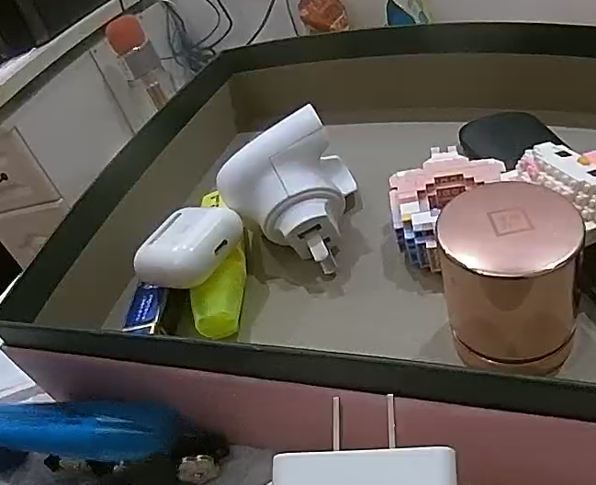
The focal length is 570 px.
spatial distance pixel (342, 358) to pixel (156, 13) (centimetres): 130.4
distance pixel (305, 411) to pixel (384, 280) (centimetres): 8.8
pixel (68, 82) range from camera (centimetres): 103.8
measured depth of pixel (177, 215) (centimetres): 25.4
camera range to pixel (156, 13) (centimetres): 125.0
